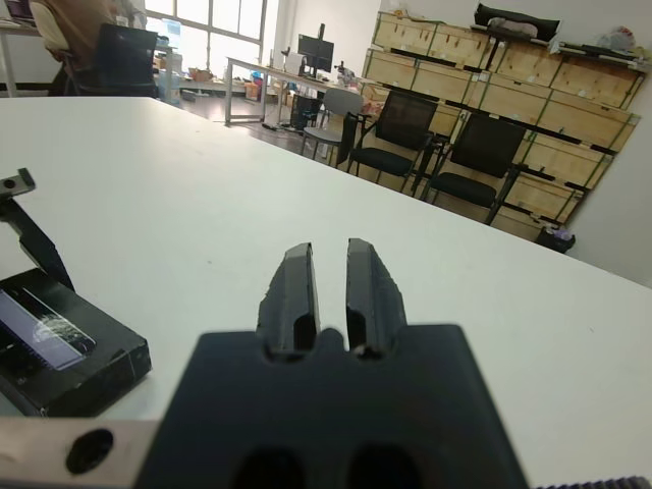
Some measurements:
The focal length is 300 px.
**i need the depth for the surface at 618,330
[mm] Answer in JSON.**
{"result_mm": 369}

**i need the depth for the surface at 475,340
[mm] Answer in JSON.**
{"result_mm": 289}

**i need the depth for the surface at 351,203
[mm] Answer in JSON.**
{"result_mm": 515}

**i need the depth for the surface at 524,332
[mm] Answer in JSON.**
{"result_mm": 318}

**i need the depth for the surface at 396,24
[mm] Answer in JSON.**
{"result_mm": 2920}

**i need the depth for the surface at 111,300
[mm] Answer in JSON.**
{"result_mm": 226}

